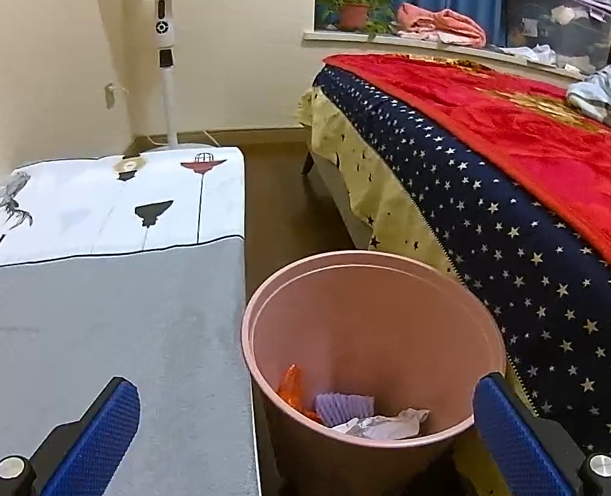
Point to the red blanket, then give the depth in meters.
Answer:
(607, 164), 0.415 meters

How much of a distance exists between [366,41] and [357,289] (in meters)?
1.49

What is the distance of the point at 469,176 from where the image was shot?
16.60 inches

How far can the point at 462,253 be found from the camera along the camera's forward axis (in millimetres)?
432

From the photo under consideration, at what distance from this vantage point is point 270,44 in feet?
5.13

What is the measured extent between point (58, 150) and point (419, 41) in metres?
1.50

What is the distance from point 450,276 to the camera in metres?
0.45

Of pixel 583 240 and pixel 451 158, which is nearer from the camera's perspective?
pixel 583 240

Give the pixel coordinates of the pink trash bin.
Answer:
(440, 298)

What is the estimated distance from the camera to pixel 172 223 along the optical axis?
512mm

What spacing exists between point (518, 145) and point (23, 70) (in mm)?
945

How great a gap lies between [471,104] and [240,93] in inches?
49.87

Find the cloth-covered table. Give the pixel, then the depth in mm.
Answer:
(90,365), 310 mm

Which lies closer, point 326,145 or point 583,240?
point 583,240

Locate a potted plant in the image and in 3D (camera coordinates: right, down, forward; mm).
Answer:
[356,3], at (236, -1151, 1681)

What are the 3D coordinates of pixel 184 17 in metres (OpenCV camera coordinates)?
(-0.478, -0.930, 1.418)

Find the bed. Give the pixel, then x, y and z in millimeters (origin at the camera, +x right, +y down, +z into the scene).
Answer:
(607, 244), at (237, -6, 260)

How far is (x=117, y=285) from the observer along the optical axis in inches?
15.95

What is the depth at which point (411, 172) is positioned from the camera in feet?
1.80

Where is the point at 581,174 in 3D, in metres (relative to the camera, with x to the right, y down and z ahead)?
(0.293, -0.082, 0.363)

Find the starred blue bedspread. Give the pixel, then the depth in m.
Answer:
(574, 298), 0.266 m

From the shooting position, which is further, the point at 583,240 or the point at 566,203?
the point at 566,203

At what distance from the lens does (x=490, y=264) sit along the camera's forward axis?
385mm
